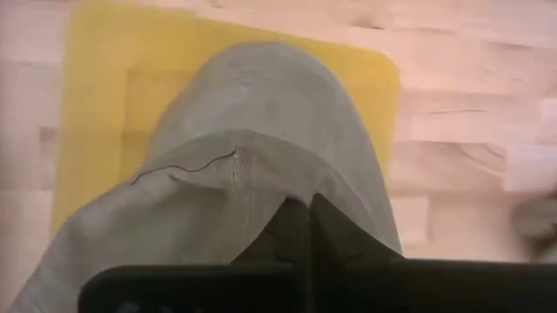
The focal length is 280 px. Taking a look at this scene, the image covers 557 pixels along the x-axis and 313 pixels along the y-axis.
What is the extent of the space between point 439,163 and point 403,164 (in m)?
0.036

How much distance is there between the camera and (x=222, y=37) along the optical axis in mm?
220

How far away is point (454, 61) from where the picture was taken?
0.835 feet

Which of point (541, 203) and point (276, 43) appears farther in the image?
point (541, 203)

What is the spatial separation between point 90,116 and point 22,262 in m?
0.118

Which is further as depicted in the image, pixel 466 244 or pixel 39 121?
pixel 466 244

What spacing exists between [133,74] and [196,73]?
46mm

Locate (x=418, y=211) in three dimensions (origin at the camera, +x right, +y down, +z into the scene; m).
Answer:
(0.130, 0.050, 0.259)

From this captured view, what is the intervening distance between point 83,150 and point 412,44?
283 millimetres

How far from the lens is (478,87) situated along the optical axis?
0.260 metres

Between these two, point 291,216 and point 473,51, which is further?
point 473,51

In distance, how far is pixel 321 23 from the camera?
0.232 m

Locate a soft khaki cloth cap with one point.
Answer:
(252, 174)

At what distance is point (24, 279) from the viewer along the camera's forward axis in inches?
8.16

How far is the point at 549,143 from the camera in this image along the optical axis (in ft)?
0.914

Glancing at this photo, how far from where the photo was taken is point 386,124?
0.248 metres

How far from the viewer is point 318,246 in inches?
3.14

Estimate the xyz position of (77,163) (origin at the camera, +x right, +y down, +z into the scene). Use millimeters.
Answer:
(-149, 4, 209)
